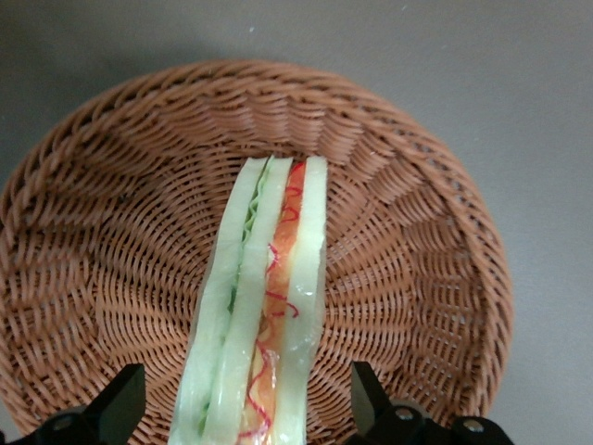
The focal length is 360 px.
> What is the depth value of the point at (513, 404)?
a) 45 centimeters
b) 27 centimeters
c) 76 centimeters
b
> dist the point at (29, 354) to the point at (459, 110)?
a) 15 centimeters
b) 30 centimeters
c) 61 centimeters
b
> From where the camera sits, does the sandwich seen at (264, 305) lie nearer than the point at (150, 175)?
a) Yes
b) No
a
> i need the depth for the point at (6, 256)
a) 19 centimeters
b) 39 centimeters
a
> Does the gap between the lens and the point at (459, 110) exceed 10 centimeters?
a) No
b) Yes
b
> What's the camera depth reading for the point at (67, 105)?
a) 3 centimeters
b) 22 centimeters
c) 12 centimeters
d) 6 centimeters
b
